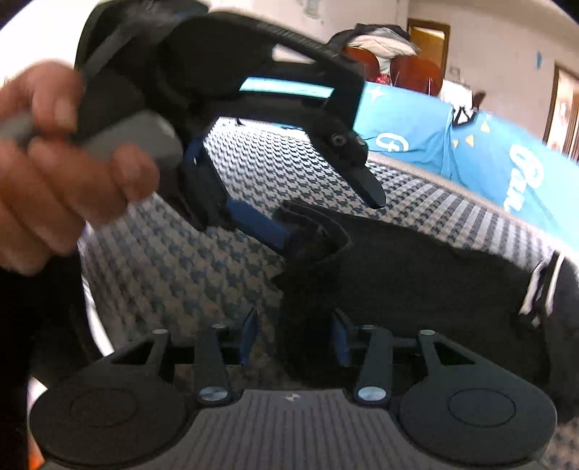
> Between the surface at (218, 347) and the surface at (460, 72), which is nearer the lens?
the surface at (218, 347)
> I want to know how far the surface at (343, 185) is from the camera. (in inches)
Maybe 15.1 inches.
> Quick one: depth of the surface at (426, 189)? (in inches)
About 16.0 inches from the camera.
> Please report how much more distance separates the camera from the surface at (508, 221) than from the surface at (339, 78). (in inches)
Close to 10.2 inches.
> please estimate depth for the surface at (401, 344)
(in inches)
It's 3.1 inches away.
